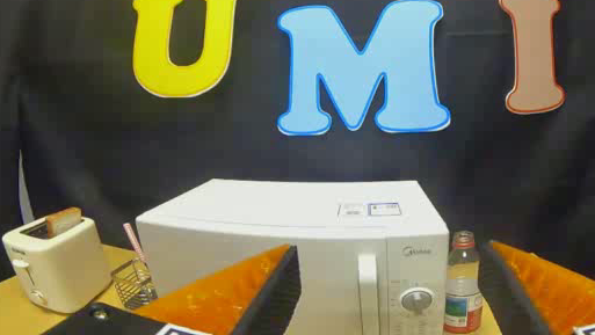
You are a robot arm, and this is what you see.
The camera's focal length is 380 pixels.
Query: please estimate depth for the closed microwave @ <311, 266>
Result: About 0.431m
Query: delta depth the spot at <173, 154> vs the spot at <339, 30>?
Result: About 0.120m
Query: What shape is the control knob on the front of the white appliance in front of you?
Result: The control knob is round.
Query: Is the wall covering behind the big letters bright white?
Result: No, it's black.
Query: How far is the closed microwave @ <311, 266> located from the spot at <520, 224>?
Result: About 0.527m
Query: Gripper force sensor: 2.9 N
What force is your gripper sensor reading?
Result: My gripper force sensor reads 2.9 N.
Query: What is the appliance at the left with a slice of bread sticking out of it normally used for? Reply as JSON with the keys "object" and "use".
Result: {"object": "toaster", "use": "toasting slices of bread"}
